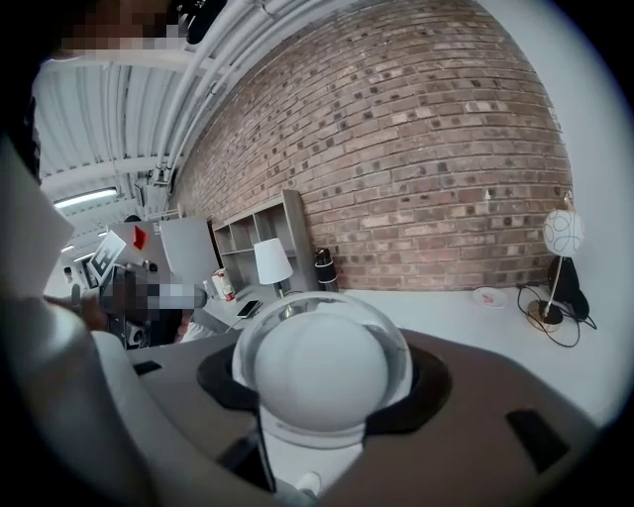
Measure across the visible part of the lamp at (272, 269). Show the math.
Physical size ≈ 13.7 cm
Edge pixels: (259, 273), (290, 264)
Apparent size = √((290 - 259)² + (273 - 264)²) = 32 px
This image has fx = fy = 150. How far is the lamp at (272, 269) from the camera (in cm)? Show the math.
Depth = focal length × physical size / apparent size = 150 × 13.7 / 32 = 64.2 cm
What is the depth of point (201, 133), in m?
1.236
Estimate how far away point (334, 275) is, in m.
0.723
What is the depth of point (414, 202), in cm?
53.2
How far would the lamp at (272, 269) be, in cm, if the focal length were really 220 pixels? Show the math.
Depth = focal length × physical size / apparent size = 220 × 13.7 / 32 = 94.2 cm
